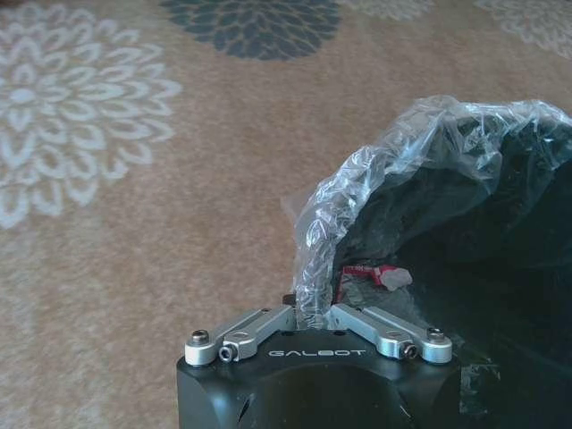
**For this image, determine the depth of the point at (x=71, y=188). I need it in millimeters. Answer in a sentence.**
The point at (x=71, y=188) appears at a camera distance of 467 millimeters.

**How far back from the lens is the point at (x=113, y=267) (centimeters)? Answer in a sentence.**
In this image, the depth of the point at (x=113, y=267) is roughly 42.9 centimeters.

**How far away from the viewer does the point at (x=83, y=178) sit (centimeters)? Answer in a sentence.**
In camera coordinates, the point at (x=83, y=178) has a depth of 47.7 centimeters.

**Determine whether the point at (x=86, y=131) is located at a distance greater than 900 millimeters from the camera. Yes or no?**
No.

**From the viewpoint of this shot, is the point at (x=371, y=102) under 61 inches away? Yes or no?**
Yes.

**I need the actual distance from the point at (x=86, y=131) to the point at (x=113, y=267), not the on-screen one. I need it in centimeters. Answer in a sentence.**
Taking depth into account, the point at (x=86, y=131) and the point at (x=113, y=267) are 22.1 centimeters apart.

